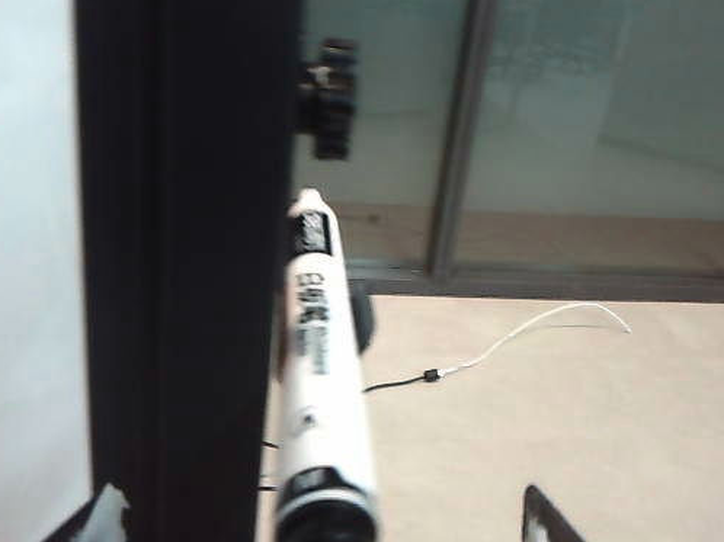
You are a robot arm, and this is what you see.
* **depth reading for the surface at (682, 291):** 6.9 ft.
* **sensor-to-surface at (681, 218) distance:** 6.6 ft.
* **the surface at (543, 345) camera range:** 5.9 ft.
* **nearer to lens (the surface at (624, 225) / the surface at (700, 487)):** The surface at (700, 487).
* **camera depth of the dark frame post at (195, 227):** 0.4 ft.
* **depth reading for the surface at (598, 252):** 6.7 ft.
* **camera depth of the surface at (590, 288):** 6.7 ft.
